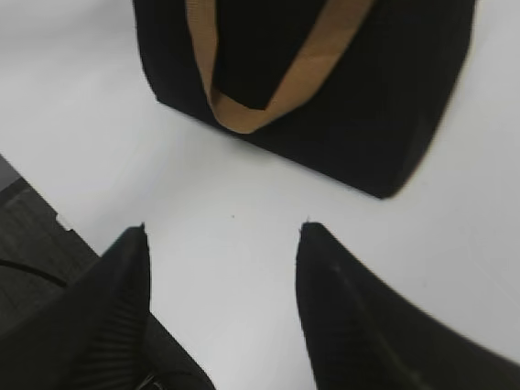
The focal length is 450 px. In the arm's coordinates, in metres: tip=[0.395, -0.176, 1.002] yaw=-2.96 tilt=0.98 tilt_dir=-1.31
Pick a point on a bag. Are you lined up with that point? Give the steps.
Bag: pixel (328, 65)
Where the gripper would land if lowered vertically: (255, 373)
Error right in the image ~ 0.062 m
Error up in the image ~ 0.176 m
Image right, in the arm's axes = (cos(yaw), sin(yaw)) = (cos(-2.96), sin(-2.96)) = (-0.984, -0.181)
Image up, in the arm's axes = (-sin(yaw), cos(yaw)) = (0.181, -0.984)
Move = error right * image right + error up * image up = 0.062 * (-0.984, -0.181) + 0.176 * (0.181, -0.984) = (-0.029, -0.184) m
Goal = tip + move = (0.395, -0.176) + (-0.029, -0.184) = (0.366, -0.360) m
Length of the move = sqrt((-0.029)**2 + (-0.184)**2) = 0.186 m
Lined up (within 0.02 m)? 0.186 >= 0.02, so no
